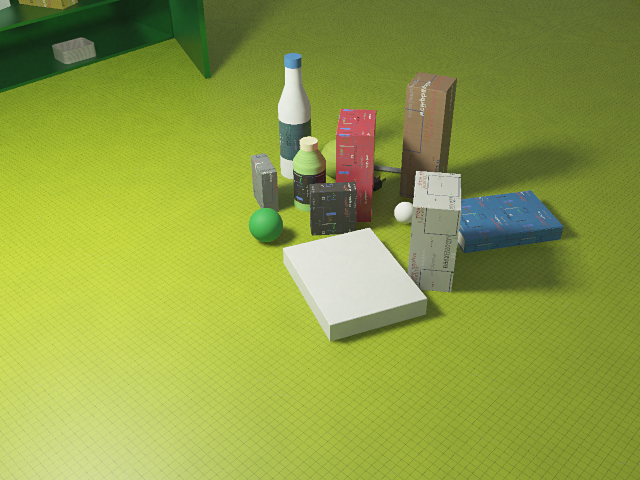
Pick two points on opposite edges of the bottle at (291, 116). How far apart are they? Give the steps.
Real span ~ 5.8 cm
Edges: (278, 116), (310, 116)
Span in the image = 310 - 278 = 32 px
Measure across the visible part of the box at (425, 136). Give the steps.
Real span ~ 8.3 cm
Edges: (403, 134), (450, 139)
Span in the image = sqrt((450 - 403)**2 + (139 - 134)**2) = 47 px
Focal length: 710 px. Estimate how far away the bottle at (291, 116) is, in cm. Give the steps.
Depth = focal length * real span / span in the image = 710 * 5.8 / 32 = 128.7 cm
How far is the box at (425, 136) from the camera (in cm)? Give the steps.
Depth = focal length * real span / span in the image = 710 * 8.3 / 47 = 125.4 cm
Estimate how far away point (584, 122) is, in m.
1.537
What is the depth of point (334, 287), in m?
1.033
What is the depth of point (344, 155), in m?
1.155
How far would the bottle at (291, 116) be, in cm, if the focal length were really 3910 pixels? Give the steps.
Depth = focal length * real span / span in the image = 3910 * 5.8 / 32 = 708.7 cm
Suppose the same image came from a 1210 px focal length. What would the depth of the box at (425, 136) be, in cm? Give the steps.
Depth = focal length * real span / span in the image = 1210 * 8.3 / 47 = 213.7 cm
